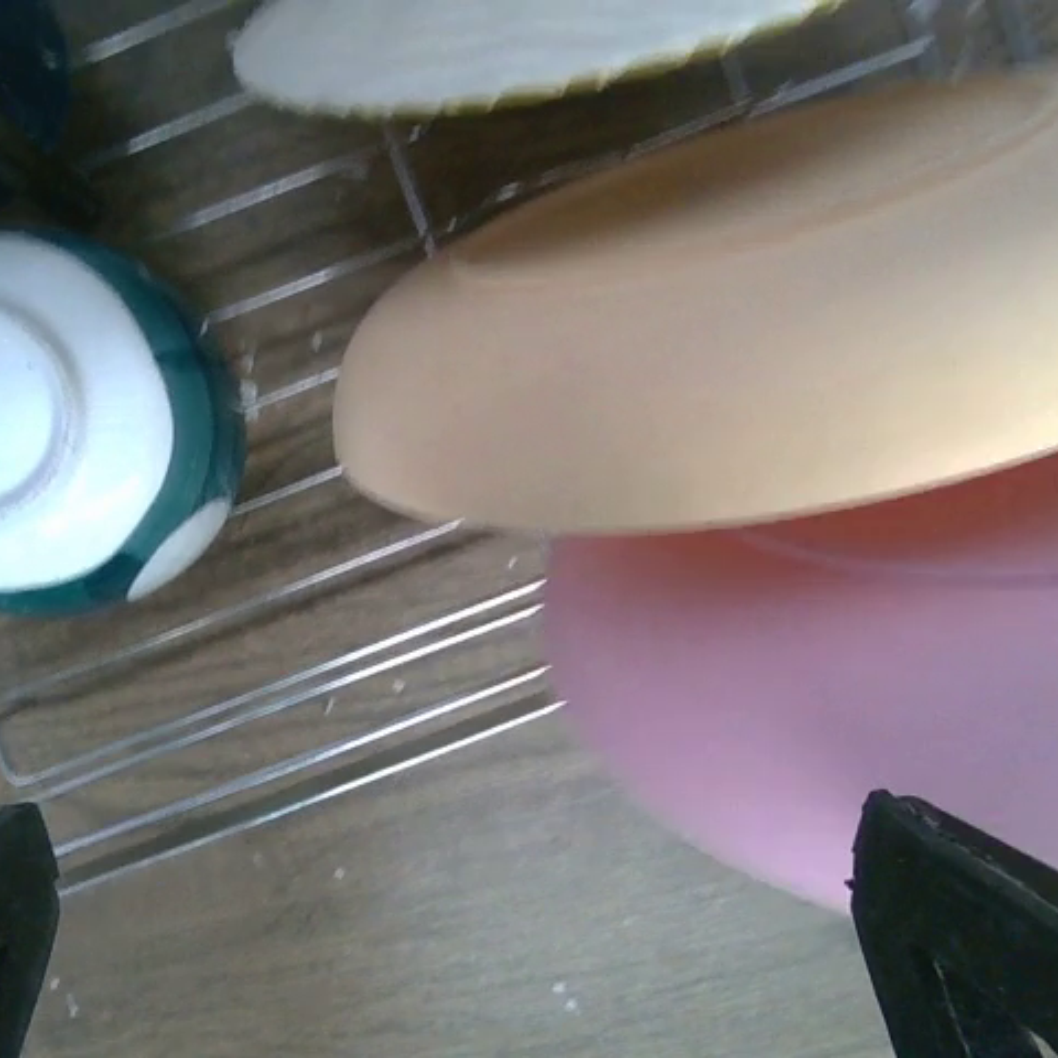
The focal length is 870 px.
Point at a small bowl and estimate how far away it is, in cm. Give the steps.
Pixel: (29, 413)
Edges: (31, 232), (31, 613)
Size in the image = 613 - 232 = 381 px
True size: about 10.2 cm
Distance = focal length * true size / size in the image = 870 * 10.2 / 381 = 23.3 cm
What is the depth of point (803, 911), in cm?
31.8
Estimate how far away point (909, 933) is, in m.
0.083
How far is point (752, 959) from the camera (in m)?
0.319
